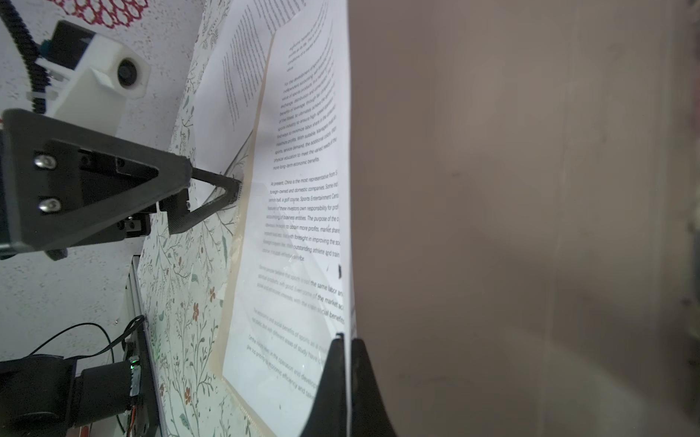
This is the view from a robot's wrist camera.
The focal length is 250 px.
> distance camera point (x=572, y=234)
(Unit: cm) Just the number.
7.3
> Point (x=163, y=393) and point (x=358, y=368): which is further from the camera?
point (x=163, y=393)
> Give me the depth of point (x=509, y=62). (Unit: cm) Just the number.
8.7
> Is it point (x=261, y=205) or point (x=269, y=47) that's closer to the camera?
point (x=261, y=205)
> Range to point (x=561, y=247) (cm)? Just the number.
7.5
